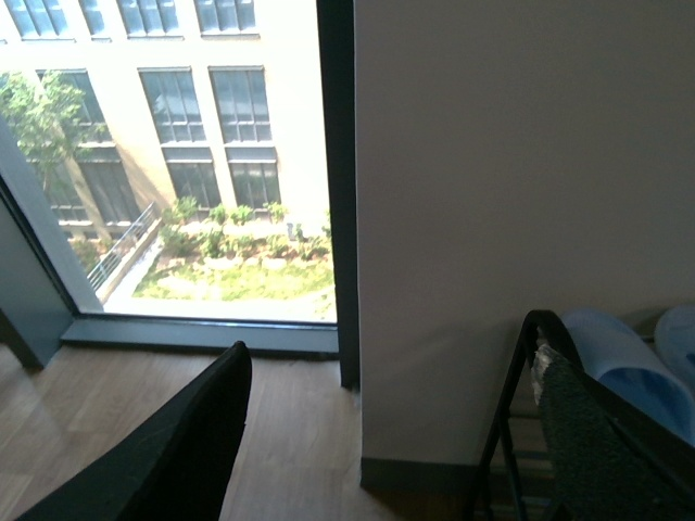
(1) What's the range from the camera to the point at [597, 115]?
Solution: About 37.3 cm
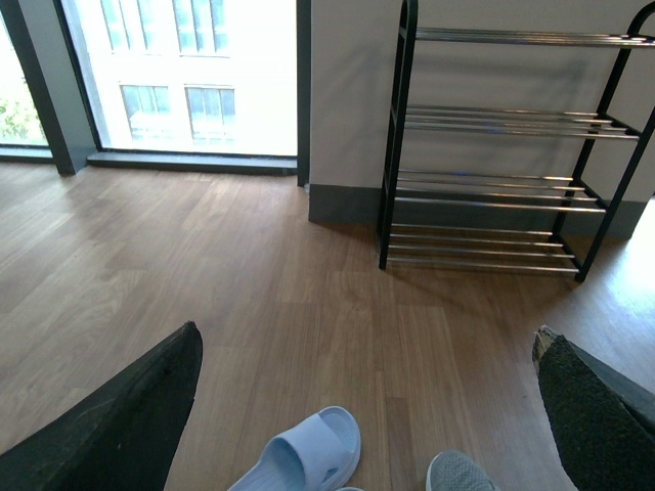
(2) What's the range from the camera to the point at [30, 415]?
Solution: About 63.8 cm
